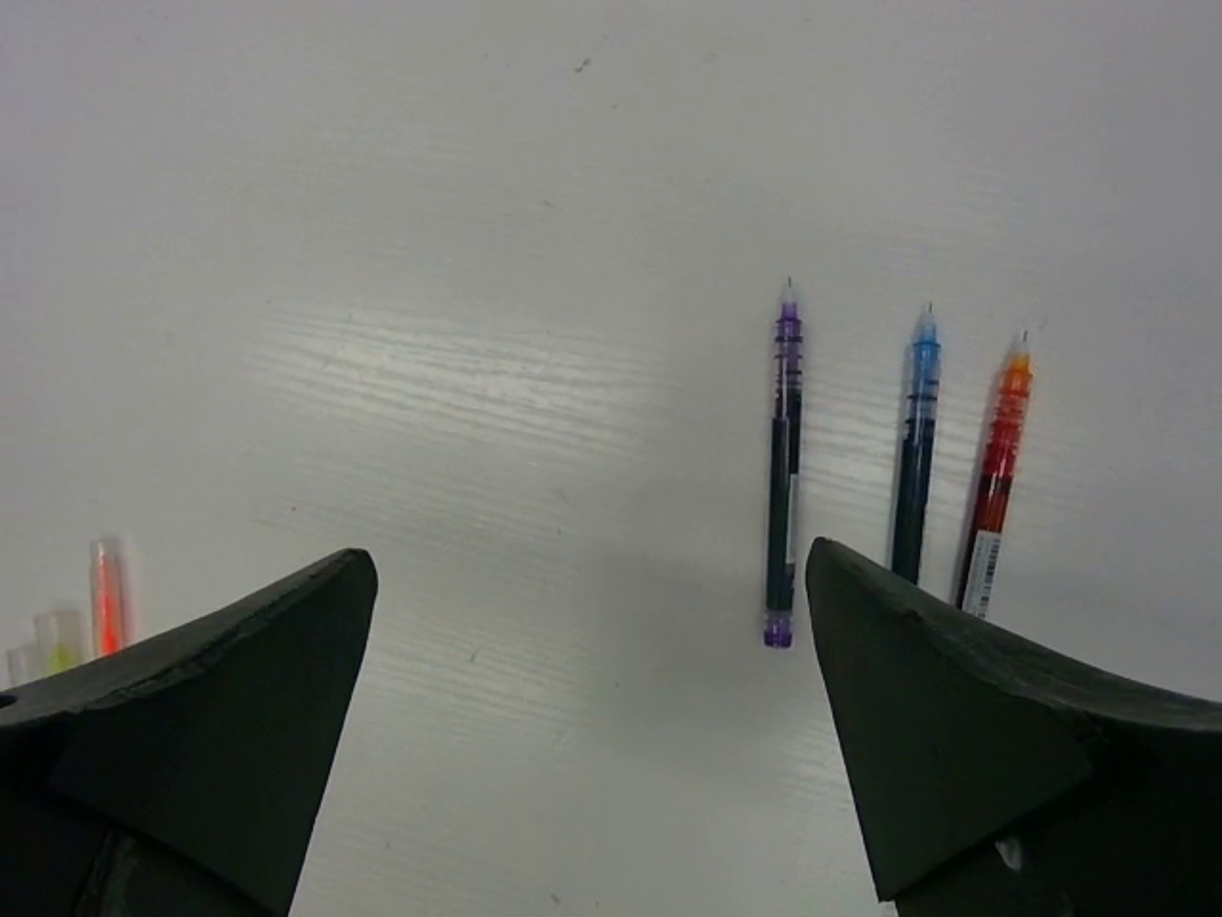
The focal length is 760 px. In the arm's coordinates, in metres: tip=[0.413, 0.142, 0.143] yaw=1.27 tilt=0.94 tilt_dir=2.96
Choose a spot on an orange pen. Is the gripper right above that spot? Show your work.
Orange pen: pixel (104, 553)
Where the gripper would land: (651, 538)
Error right in the picture ≈ -0.218 m
Error up in the picture ≈ -0.005 m
Picture right, in the arm's axes = (cos(yaw), sin(yaw)) = (cos(1.27), sin(1.27)) = (0.296, 0.955)
Picture up, in the arm's axes = (-sin(yaw), cos(yaw)) = (-0.955, 0.296)
Move = error right * picture right + error up * picture up = -0.218 * (0.296, 0.955) + (-0.005) * (-0.955, 0.296) = (-0.060, -0.210) m
New position = tip + move = (0.413, 0.142) + (-0.060, -0.210) = (0.353, -0.068) m
Distance to move = sqrt((-0.060)^2 + (-0.210)^2) = 0.218 m
Lined up (within 0.02 m)? 0.218 >= 0.02, so no
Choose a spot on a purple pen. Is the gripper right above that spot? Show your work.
Purple pen: pixel (787, 400)
Where the gripper would land: (651, 538)
Error right in the picture ≈ 0.046 m
Error up in the picture ≈ 0.047 m
Picture right, in the arm's axes = (cos(yaw), sin(yaw)) = (cos(1.27), sin(1.27)) = (0.296, 0.955)
Picture up, in the arm's axes = (-sin(yaw), cos(yaw)) = (-0.955, 0.296)
Move = error right * picture right + error up * picture up = 0.046 * (0.296, 0.955) + 0.047 * (-0.955, 0.296) = (-0.031, 0.058) m
New position = tip + move = (0.413, 0.142) + (-0.031, 0.058) = (0.382, 0.200) m
Distance to move = sqrt((-0.031)^2 + 0.058^2) = 0.066 m
Lined up (within 0.02 m)? 0.066 >= 0.02, so no
